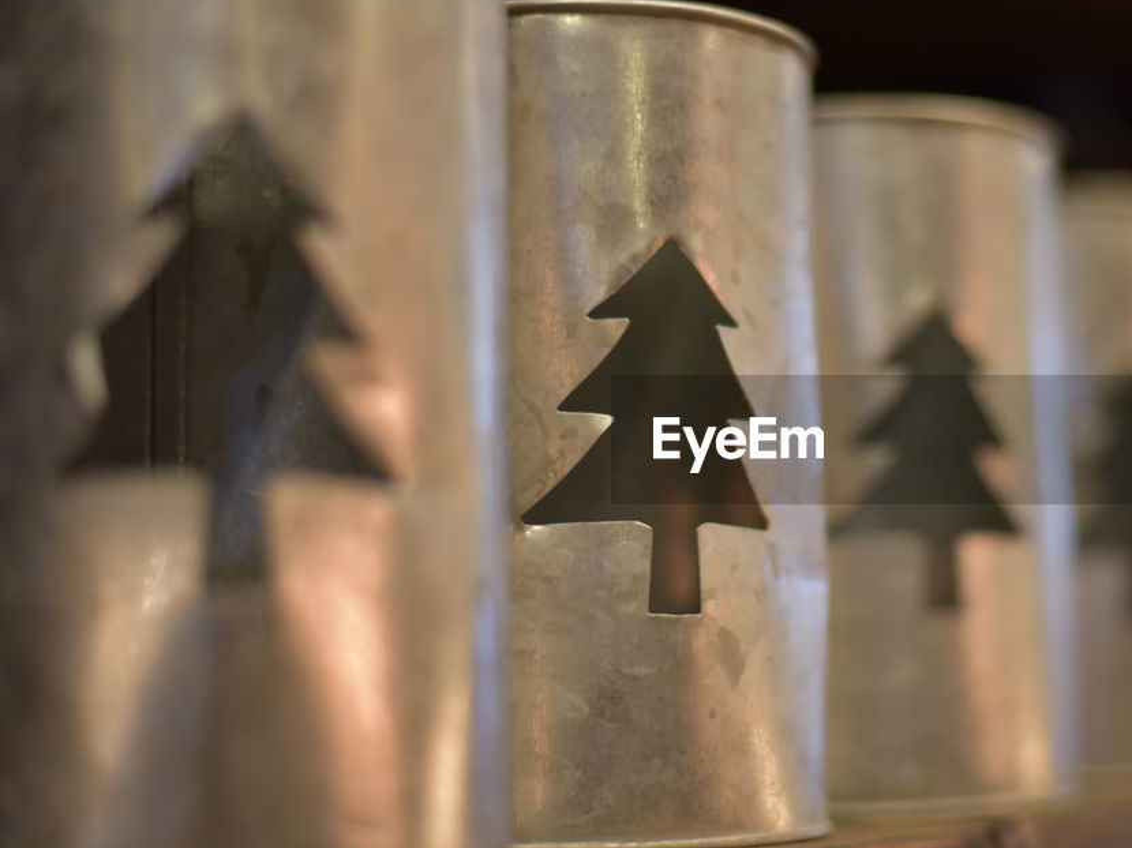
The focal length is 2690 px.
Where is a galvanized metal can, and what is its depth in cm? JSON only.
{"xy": [622, 355], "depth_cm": 46.5}
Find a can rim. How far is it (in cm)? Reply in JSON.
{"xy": [666, 12], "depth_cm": 47.2}
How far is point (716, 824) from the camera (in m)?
0.460
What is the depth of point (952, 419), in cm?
55.6
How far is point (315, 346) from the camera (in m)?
0.400
